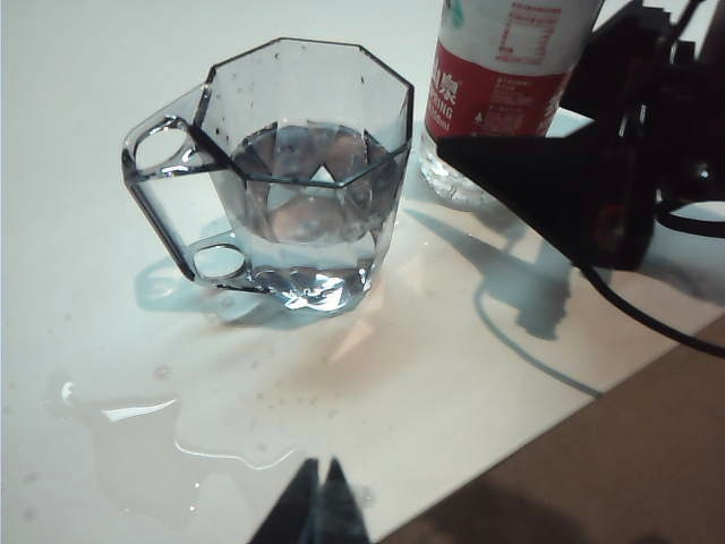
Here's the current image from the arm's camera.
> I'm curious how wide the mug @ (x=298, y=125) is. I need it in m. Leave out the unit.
0.100
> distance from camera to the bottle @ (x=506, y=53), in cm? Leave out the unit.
21.7
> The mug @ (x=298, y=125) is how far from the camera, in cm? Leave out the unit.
22.9
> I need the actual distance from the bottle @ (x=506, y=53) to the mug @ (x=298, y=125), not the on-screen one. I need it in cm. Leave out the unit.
9.4
